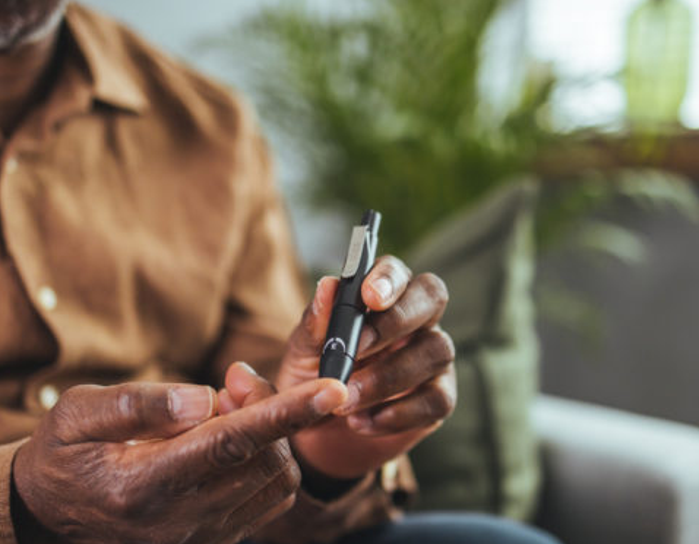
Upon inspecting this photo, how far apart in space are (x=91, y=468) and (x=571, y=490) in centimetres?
74

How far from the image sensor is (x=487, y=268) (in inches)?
41.5

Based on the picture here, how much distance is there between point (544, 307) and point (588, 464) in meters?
1.05

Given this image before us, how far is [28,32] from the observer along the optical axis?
2.54 feet

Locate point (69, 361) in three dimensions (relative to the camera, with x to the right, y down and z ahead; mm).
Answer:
(-259, 83, 790)

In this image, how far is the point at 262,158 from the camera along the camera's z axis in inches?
40.5

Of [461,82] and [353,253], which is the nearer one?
[353,253]

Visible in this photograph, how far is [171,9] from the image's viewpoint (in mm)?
1629

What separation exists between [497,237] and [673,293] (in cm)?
104

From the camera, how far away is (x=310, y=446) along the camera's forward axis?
0.68m

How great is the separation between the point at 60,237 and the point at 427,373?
42 cm

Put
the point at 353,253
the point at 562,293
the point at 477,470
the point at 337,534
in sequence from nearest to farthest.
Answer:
1. the point at 353,253
2. the point at 337,534
3. the point at 477,470
4. the point at 562,293

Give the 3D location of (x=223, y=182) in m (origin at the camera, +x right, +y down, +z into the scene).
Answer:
(-0.14, -0.10, 0.95)

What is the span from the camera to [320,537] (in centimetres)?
76

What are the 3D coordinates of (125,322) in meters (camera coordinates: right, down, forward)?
(-0.22, 0.05, 0.85)

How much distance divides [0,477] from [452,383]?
1.04ft

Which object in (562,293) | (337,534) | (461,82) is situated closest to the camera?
(337,534)

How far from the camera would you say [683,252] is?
192 cm

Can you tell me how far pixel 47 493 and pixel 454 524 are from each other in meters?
0.42

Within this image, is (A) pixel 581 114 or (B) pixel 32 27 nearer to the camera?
(B) pixel 32 27

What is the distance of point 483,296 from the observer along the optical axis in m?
1.05

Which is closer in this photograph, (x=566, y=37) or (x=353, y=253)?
(x=353, y=253)

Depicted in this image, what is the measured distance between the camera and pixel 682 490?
0.95m
